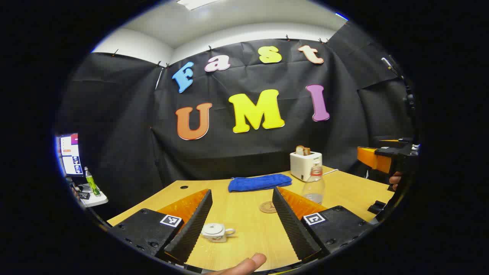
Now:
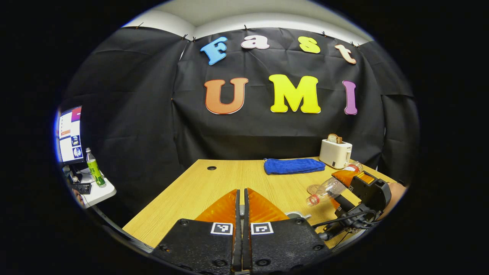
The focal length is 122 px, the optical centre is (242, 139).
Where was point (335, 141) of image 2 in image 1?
[302, 154]
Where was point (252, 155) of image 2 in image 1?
[224, 175]
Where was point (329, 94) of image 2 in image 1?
[293, 104]
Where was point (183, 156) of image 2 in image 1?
[165, 177]
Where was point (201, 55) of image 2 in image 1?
[173, 83]
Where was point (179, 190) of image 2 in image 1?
[152, 204]
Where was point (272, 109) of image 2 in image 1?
[235, 130]
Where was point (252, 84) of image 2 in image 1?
[215, 107]
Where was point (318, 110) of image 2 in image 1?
[282, 124]
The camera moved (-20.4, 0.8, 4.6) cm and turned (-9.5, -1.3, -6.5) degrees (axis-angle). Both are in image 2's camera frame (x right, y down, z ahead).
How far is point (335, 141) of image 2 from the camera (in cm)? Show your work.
In image 1: (302, 154)
Lens distortion: too large to triangulate
Depth ≈ 56.4 cm
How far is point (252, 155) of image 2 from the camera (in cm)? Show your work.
In image 1: (224, 175)
Lens distortion: too large to triangulate
Depth ≈ 76.8 cm
